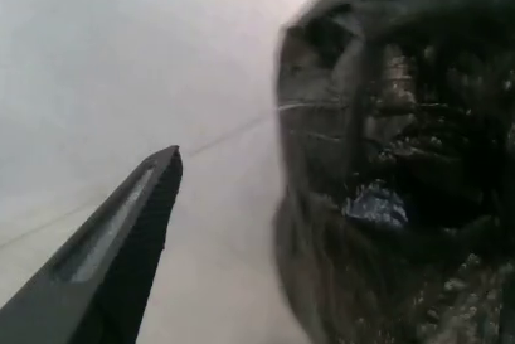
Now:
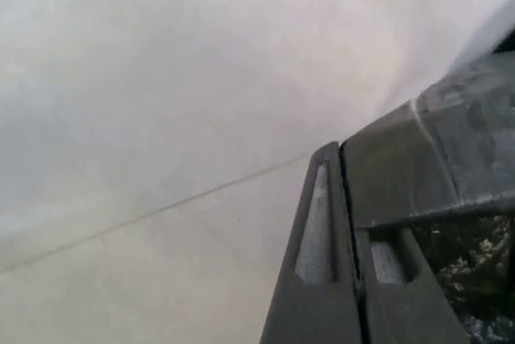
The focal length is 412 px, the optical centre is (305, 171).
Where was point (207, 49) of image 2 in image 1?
[144, 31]
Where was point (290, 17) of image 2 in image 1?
out of view
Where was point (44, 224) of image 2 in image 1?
[7, 213]
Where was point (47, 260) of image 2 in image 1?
[14, 246]
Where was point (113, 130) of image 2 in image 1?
[63, 117]
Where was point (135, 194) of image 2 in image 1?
[91, 176]
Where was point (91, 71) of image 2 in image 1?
[34, 62]
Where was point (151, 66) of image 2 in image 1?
[92, 52]
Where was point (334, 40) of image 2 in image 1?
[264, 13]
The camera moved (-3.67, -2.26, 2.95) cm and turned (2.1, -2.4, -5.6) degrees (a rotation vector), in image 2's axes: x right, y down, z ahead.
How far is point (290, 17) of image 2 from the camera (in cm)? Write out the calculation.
In image 1: out of view, so can't triangulate
Depth ≈ 38.3 cm
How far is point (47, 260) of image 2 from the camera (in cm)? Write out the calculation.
In image 1: (14, 246)
Lens distortion: small
Without the rotation = (14, 246) rotated by (-2.1, 2.4, 5.6) degrees = (31, 232)
Parallax in y = 232 − 260 = -28 px
Pixels from centre = 232 − 171 = 61 px
Depth = (focal length × move down − pixels from centre × move ahead) ÷ parallax = (412 × (-2.26) − 61 × 2.95) ÷ (-28) = (-931.12 − 179.95) ÷ (-28) = -1111.07 ÷ (-28) = 39.7 cm
